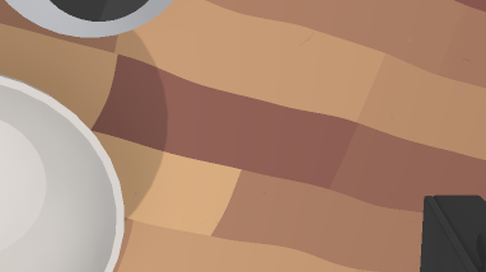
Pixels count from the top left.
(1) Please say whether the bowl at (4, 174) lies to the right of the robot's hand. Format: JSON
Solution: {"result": false}
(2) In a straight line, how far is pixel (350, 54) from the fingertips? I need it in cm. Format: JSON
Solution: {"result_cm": 19.4}
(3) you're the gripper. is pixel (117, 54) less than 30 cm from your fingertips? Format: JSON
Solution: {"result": true}
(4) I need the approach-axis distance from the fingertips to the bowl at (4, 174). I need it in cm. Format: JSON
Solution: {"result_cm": 15.0}
